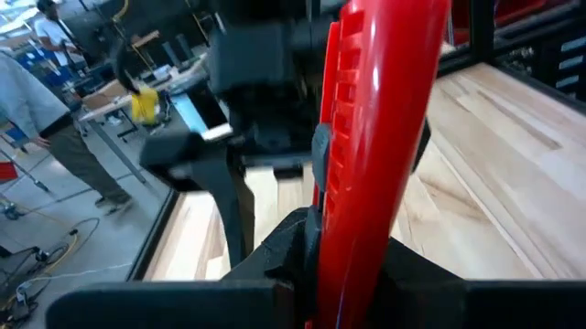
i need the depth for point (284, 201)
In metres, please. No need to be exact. About 0.5 metres from the camera.
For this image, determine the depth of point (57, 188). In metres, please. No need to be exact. 3.4 metres, roughly.
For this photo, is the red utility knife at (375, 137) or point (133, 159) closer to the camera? The red utility knife at (375, 137).
